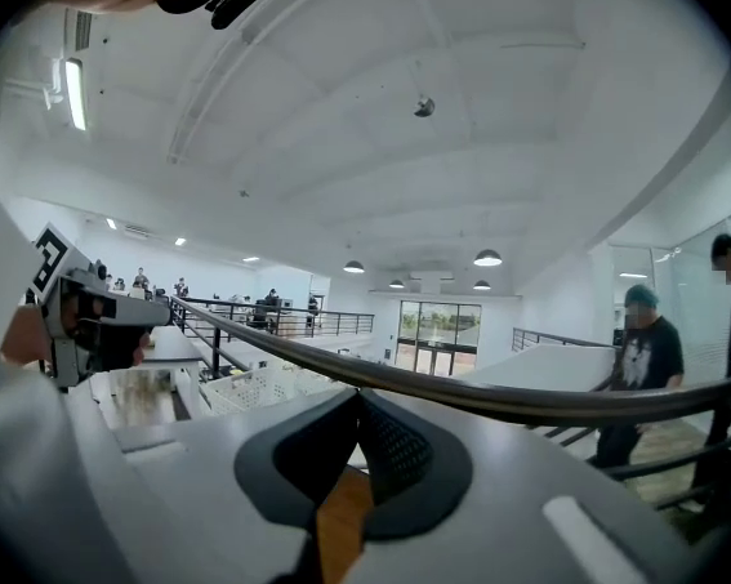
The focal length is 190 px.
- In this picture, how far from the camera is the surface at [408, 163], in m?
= 2.852
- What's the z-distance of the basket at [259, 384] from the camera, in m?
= 0.555
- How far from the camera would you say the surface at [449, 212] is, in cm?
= 389.8
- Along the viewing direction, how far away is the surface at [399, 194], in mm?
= 3693
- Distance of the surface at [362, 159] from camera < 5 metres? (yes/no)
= yes
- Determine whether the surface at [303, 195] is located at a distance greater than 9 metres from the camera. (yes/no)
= no
